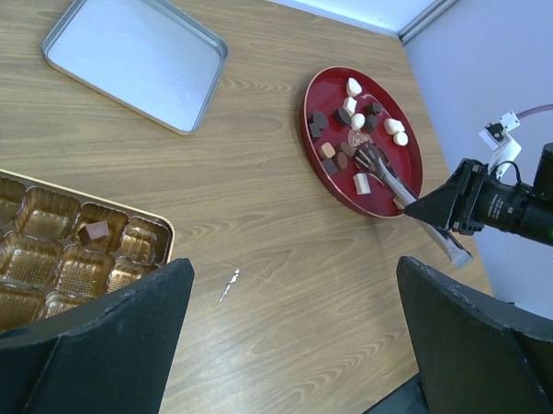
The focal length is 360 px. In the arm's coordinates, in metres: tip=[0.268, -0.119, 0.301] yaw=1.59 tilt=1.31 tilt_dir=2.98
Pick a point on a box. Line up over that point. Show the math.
Box: at (55, 229)
Going straight down, the gripper lands at: (142, 324)
Error right in the picture ~ -0.094 m
Error up in the picture ~ 0.080 m
Picture right, in the arm's axes = (cos(yaw), sin(yaw)) = (cos(1.59), sin(1.59)) = (-0.019, 1.000)
Picture up, in the arm's axes = (-sin(yaw), cos(yaw)) = (-1.000, -0.019)
Move = error right * picture right + error up * picture up = -0.094 * (-0.019, 1.000) + 0.080 * (-1.000, -0.019) = (-0.078, -0.096) m
Goal = tip + move = (0.268, -0.119) + (-0.078, -0.096) = (0.190, -0.215) m
Length of the move = sqrt((-0.078)**2 + (-0.096)**2) = 0.124 m
Already lined up (within 0.02 m)? 0.124 >= 0.02, so no
